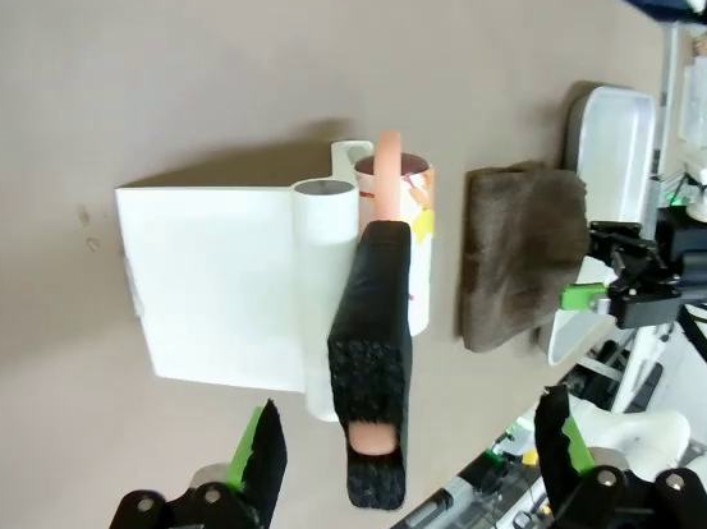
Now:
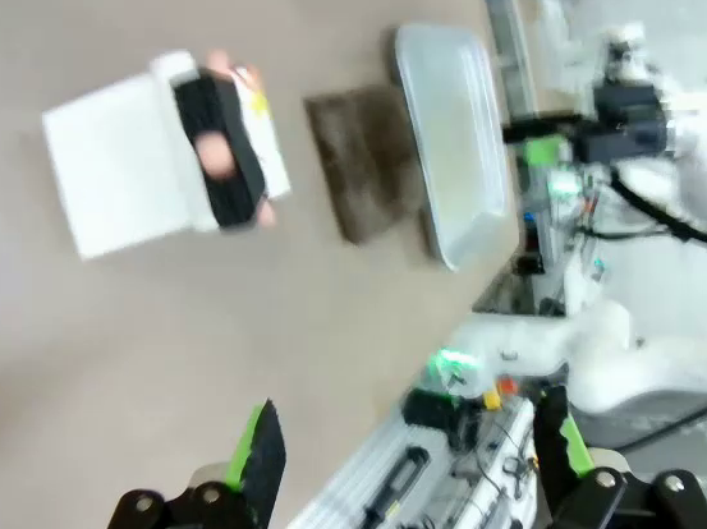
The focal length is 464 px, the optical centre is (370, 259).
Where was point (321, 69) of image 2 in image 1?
[497, 136]
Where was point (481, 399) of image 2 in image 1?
[521, 455]
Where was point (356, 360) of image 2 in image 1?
[425, 453]
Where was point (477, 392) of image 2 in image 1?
[521, 450]
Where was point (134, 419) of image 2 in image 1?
hidden
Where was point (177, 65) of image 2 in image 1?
[333, 215]
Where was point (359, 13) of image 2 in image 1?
[554, 63]
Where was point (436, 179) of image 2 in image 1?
hidden
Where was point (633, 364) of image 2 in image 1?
hidden
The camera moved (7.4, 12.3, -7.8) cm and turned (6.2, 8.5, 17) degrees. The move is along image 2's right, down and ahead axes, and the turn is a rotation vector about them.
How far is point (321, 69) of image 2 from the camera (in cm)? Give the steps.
In image 1: (497, 136)
Lens distortion: too large to triangulate
Depth by eye ≈ 47.1 cm
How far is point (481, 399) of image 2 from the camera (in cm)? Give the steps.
In image 1: (521, 455)
Lens distortion: too large to triangulate
Depth by eye ≈ 107.4 cm
